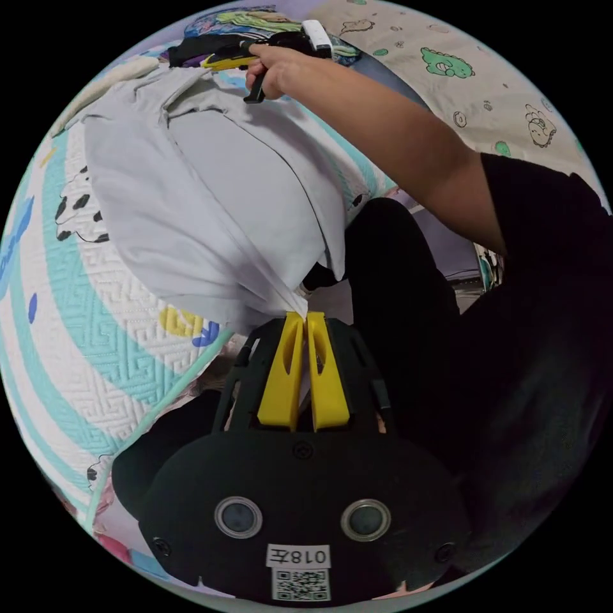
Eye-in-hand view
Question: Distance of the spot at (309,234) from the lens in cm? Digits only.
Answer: 29.7

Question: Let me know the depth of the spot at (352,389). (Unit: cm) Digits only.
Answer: 7.2

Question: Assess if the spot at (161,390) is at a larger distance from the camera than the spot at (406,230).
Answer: no

